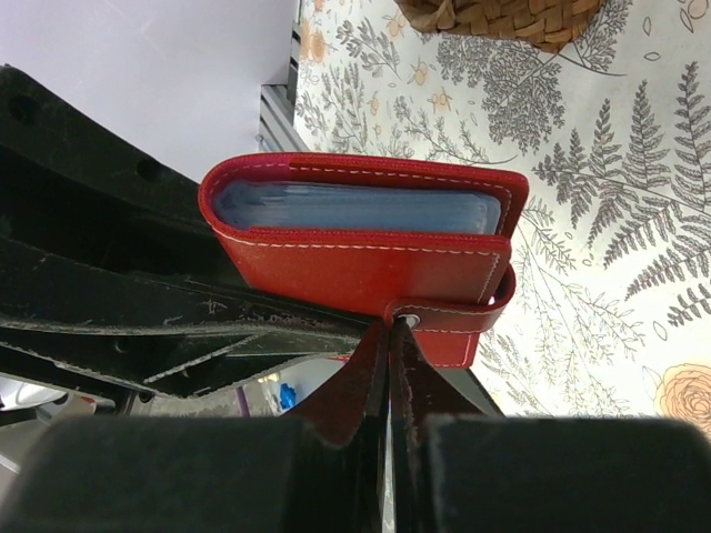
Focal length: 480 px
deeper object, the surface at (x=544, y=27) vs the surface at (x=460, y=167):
surface at (x=544, y=27)
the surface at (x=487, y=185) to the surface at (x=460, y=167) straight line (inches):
0.3
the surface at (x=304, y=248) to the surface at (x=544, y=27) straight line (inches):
6.2
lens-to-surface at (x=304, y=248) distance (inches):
4.5
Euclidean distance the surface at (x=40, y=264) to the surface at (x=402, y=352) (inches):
3.6
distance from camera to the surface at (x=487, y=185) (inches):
4.5
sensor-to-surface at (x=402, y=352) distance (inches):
4.4
